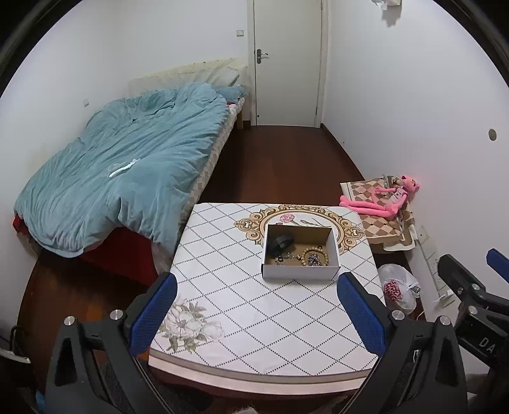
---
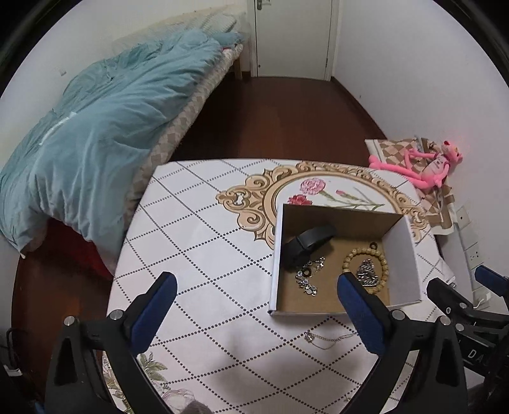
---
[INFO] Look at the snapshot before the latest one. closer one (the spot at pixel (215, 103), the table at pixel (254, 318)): the table at pixel (254, 318)
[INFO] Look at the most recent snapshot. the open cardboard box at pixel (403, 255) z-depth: 19.9 cm
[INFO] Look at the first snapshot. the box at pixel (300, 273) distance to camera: 43.2 cm
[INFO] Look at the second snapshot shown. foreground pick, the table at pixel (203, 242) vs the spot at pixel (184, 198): the table at pixel (203, 242)
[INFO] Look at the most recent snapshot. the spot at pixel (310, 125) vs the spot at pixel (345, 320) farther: the spot at pixel (310, 125)
